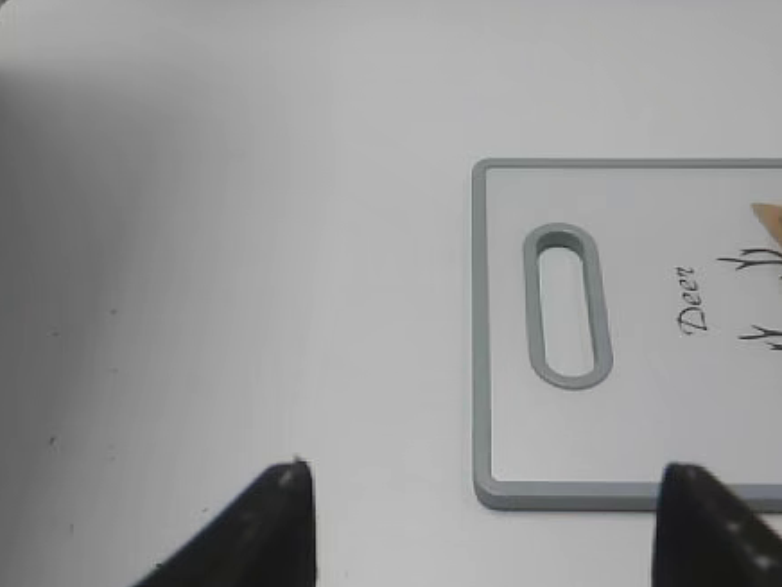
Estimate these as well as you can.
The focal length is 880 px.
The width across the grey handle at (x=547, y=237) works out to 4.0 cm.
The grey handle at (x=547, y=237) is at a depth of 49.3 cm.
